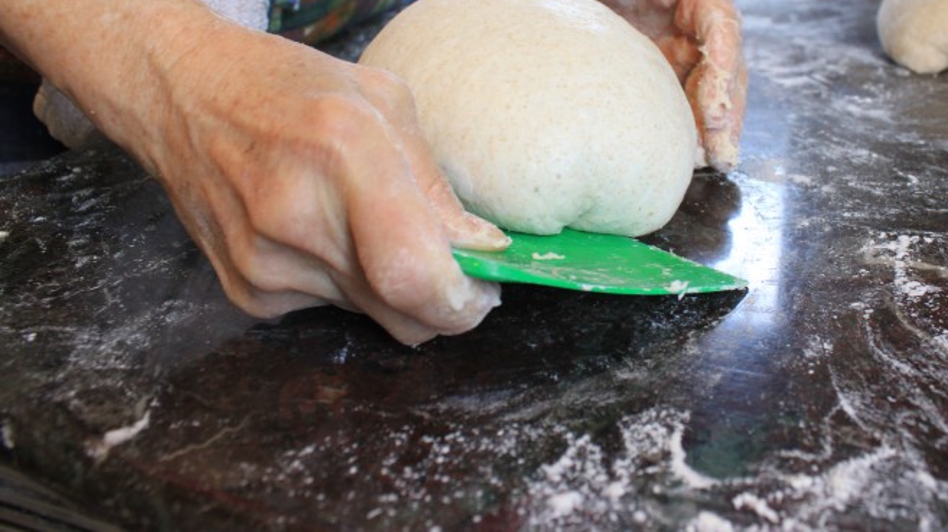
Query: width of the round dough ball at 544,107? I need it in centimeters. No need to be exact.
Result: Roughly 19 cm.
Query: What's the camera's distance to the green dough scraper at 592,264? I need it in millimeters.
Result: Around 722 mm.
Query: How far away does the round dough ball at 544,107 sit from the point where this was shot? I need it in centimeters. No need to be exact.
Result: The round dough ball at 544,107 sits about 76 cm away.
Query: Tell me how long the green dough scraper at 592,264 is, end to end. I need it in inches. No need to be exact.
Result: It measures roughly 6 in.
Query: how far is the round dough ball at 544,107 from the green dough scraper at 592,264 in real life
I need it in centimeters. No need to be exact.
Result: Estimated: 9 cm.
